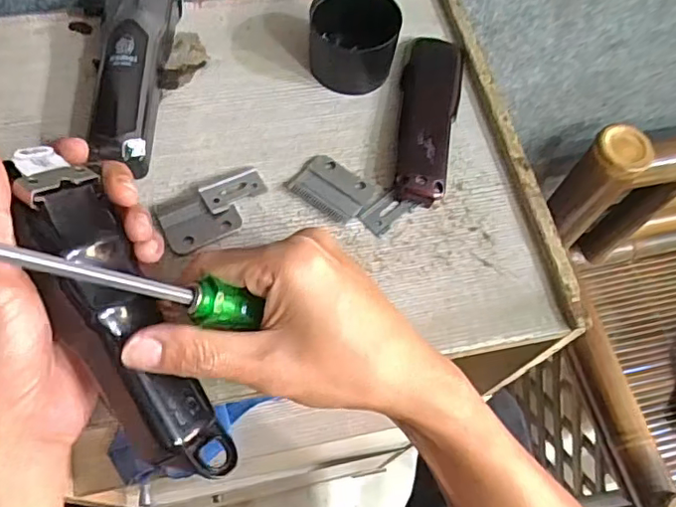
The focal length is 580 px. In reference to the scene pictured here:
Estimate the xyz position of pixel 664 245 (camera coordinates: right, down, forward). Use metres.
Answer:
(0.561, -0.015, 0.988)

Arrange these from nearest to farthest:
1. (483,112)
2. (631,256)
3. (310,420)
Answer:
(483,112) < (310,420) < (631,256)

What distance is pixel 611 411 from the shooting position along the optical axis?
2.610 feet

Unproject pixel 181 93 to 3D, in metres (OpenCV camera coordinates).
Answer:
(-0.109, -0.111, 0.399)

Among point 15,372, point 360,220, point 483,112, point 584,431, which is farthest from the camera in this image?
point 584,431

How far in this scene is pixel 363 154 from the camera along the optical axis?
0.389 m

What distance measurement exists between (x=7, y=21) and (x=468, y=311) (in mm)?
384

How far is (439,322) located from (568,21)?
410mm

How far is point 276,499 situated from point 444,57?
0.945 meters

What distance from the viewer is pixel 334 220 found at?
0.363m

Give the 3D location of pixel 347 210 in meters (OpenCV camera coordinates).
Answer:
(0.006, -0.027, 0.366)

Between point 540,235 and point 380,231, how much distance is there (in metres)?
0.101

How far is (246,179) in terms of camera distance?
0.372 m

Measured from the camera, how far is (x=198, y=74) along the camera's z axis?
1.341 ft

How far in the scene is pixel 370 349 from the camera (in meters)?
0.269

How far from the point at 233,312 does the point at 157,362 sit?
4.0 cm

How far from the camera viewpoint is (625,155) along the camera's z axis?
69.1cm

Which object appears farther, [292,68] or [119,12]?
[292,68]

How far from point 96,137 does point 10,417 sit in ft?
0.559

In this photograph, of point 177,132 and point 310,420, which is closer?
point 177,132

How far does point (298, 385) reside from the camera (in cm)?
26.6

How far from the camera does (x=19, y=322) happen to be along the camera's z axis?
24.5cm
